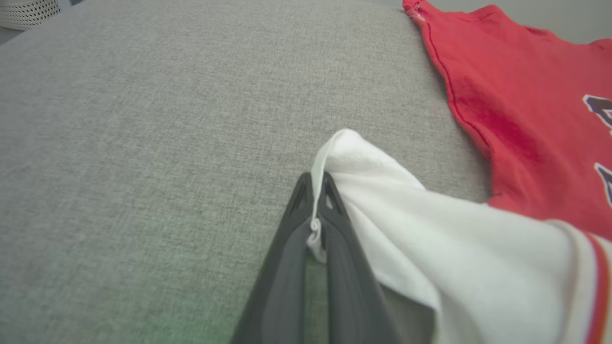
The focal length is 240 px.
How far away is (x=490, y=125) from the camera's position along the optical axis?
12.9 cm

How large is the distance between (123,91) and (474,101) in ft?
0.691

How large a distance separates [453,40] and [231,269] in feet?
0.772

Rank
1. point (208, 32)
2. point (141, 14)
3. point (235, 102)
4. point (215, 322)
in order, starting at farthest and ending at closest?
1. point (141, 14)
2. point (208, 32)
3. point (235, 102)
4. point (215, 322)

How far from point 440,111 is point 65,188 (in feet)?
0.658

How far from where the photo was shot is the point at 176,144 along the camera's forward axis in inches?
4.59

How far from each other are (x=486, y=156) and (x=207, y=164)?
0.143m

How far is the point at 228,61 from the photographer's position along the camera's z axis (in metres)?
0.158

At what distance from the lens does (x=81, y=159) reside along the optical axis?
109 mm

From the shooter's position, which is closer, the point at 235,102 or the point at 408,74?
the point at 235,102

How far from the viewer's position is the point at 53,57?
0.160 m

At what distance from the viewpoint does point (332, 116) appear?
5.24 inches

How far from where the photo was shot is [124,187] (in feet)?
0.335

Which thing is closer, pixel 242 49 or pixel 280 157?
pixel 280 157

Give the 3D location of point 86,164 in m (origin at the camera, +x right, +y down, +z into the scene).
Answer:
(-0.105, 0.000, 0.108)

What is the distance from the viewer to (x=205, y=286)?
8.4 cm

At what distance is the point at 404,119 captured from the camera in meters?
0.135

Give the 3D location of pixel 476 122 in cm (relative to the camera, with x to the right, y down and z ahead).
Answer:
(9.8, -2.4, 13.1)

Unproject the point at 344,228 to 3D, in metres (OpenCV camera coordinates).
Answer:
(0.013, 0.021, 0.075)

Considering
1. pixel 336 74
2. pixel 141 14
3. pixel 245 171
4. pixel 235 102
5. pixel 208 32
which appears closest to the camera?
pixel 245 171

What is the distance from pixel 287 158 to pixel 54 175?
0.110 metres

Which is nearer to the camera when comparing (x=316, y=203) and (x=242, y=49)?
(x=316, y=203)

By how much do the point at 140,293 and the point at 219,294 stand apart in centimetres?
2.8
